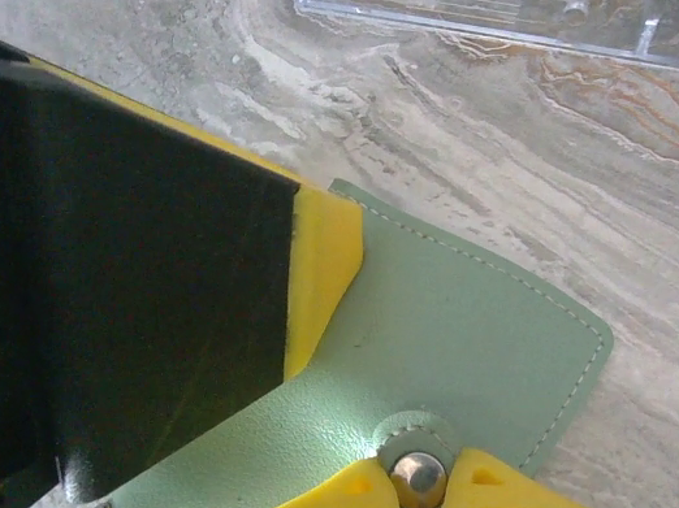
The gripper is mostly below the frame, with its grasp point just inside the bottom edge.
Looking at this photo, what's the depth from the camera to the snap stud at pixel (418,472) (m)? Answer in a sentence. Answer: The snap stud at pixel (418,472) appears at a camera distance of 0.087 m.
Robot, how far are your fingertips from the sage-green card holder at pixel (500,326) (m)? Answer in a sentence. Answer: Distance from the claw tips to the sage-green card holder at pixel (500,326) is estimated at 0.042 m.
